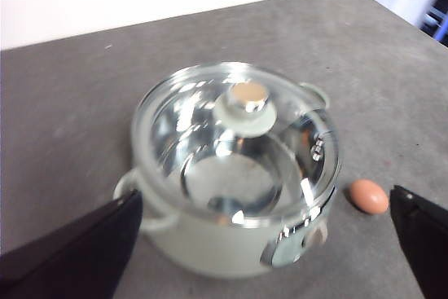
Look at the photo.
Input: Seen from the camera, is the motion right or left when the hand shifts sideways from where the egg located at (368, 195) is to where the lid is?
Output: Left.
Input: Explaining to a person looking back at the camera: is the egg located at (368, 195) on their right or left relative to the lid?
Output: Left.
